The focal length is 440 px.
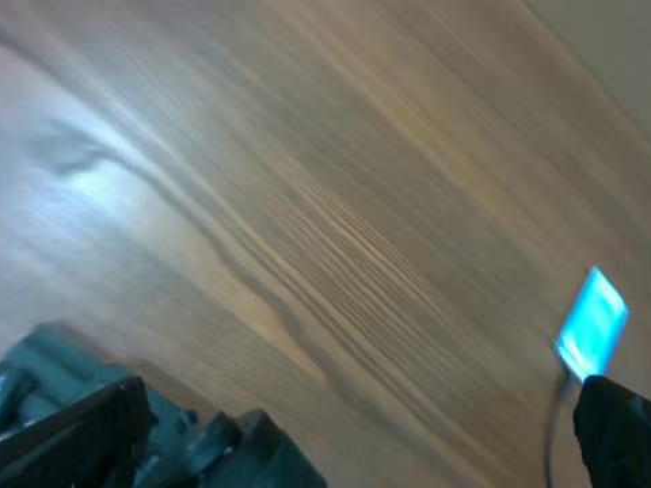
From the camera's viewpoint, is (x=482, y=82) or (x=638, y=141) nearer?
(x=482, y=82)

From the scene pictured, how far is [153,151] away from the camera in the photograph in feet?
1.262

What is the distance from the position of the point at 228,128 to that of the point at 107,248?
0.489 feet

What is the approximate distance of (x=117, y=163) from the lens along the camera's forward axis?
14.60 inches

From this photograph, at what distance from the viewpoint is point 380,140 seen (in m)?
0.478

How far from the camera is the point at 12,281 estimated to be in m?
0.324

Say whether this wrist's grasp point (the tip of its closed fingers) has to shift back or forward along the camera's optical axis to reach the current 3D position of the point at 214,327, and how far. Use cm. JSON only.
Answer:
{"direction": "forward", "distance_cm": 26.8}

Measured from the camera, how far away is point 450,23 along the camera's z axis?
578 millimetres

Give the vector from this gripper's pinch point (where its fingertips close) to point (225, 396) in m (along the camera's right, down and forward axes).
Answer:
(-0.085, 0.086, 0.257)

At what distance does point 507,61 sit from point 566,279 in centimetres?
31.7

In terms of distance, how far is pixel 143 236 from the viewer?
363 millimetres

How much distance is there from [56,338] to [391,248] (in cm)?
28.7

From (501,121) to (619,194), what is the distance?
232mm

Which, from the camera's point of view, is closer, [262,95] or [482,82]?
[262,95]

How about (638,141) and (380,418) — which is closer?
(380,418)

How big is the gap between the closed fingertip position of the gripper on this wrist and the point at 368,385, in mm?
317

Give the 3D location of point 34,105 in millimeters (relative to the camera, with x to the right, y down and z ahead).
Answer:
(-225, -108, 361)

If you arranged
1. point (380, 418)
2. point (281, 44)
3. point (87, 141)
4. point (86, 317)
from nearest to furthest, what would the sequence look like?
point (86, 317) → point (87, 141) → point (380, 418) → point (281, 44)

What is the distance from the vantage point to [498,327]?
0.467m

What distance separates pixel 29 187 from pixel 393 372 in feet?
1.089

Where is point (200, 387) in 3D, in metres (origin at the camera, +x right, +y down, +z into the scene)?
(-0.096, 0.110, 0.348)

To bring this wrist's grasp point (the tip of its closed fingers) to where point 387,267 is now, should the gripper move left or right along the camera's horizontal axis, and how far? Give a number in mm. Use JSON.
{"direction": "right", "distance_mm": 54}

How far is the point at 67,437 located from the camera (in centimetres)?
7.4

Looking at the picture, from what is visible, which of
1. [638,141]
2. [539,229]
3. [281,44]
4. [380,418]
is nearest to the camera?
[380,418]

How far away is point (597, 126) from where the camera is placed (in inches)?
25.35

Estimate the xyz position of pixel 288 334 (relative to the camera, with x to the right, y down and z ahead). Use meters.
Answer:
(-0.031, 0.078, 0.383)

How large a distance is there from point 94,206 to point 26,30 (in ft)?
0.514
